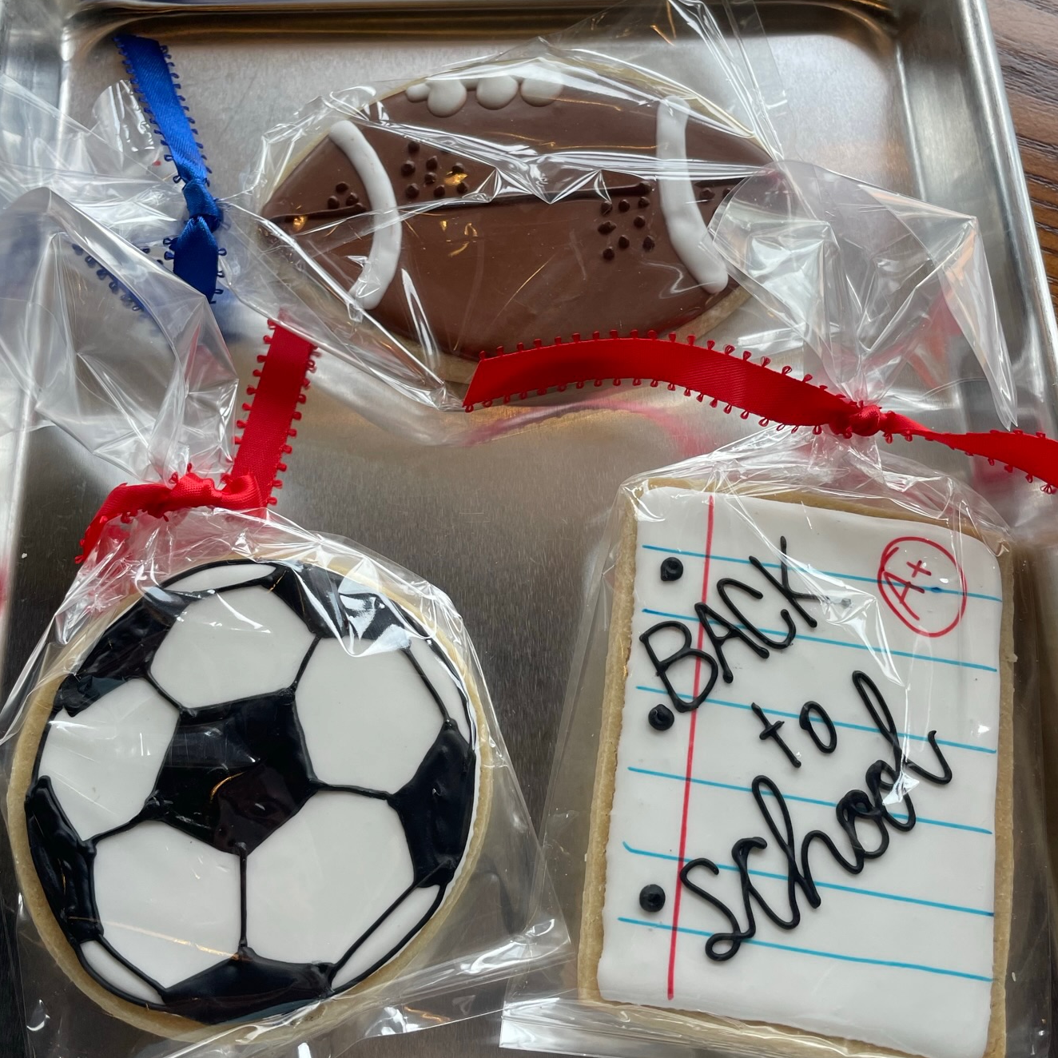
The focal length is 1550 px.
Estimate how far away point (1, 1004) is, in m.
0.276
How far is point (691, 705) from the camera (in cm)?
27.0
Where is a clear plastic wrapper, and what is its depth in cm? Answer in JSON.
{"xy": [817, 707], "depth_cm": 27.1}
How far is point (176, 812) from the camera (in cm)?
25.7
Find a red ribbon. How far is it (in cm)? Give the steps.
Location: (250, 449)
Edges: (77, 562), (312, 367)
Size in pixels = √((312 - 77)² + (562 - 367)²) = 305 px
Physical size ≈ 5.8 cm
Depth = focal length × physical size / size in pixels = 1550 × 5.8 / 305 = 29.5 cm
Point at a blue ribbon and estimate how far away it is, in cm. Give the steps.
Location: (183, 159)
Edges: (141, 35), (212, 300)
Size in pixels = √((212 - 141)² + (300 - 35)²) = 274 px
Physical size ≈ 5.6 cm
Depth = focal length × physical size / size in pixels = 1550 × 5.6 / 274 = 31.7 cm
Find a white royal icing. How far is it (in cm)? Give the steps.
Location: (717, 752)
Edges: (795, 506), (825, 1032)
Size in pixels = √((825 - 795)² + (1032 - 506)²) = 527 px
Physical size ≈ 9.1 cm
Depth = focal length × physical size / size in pixels = 1550 × 9.1 / 527 = 26.8 cm
